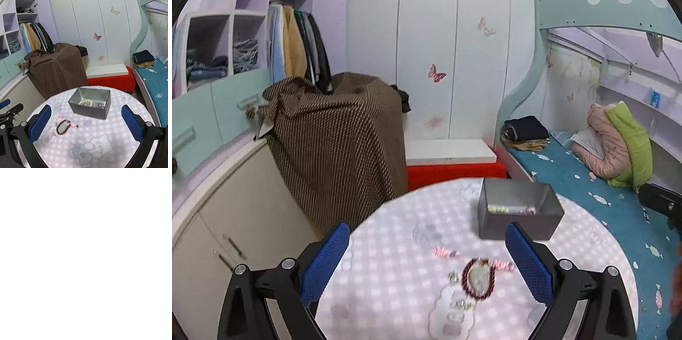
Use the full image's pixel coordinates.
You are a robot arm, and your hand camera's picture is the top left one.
Pixel (109, 32) lies at roughly 111 cm from the camera.
The round table near (114, 130) has a depth from the camera of 25 cm.
From the camera's viewpoint, the farther of pixel (37, 15) and pixel (43, 58) is pixel (37, 15).
The segment joining the round table near (114, 130) and pixel (119, 40) has a length of 129 cm.
The estimated distance from pixel (46, 14) to pixel (43, 58) is 89 cm.
Looking through the camera, pixel (51, 106) is about 43 cm away.
